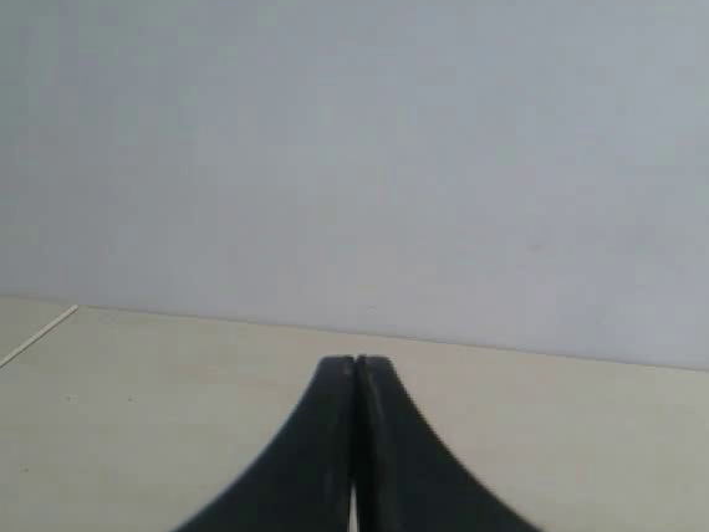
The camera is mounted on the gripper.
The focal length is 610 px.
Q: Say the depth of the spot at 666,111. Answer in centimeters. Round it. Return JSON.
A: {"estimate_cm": 57}
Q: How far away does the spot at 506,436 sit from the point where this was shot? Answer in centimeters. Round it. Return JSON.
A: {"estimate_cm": 54}
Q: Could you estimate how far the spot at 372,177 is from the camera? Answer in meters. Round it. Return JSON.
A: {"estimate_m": 0.63}
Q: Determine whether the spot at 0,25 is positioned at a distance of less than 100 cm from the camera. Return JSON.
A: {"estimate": true}
